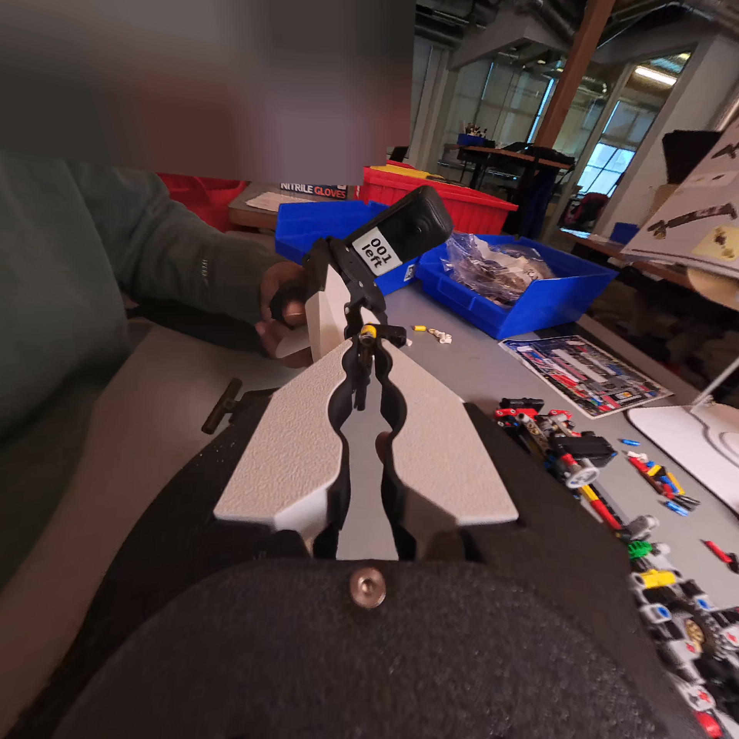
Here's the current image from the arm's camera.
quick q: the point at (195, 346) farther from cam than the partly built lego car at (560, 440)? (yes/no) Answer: Yes
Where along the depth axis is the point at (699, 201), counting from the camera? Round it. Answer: Approximately 35 cm
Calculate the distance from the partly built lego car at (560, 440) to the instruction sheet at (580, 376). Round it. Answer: Approximately 25 cm
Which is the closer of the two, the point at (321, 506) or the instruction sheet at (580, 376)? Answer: The point at (321, 506)
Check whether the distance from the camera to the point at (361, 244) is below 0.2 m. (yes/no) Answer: No
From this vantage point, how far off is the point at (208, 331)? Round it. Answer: Approximately 35 cm
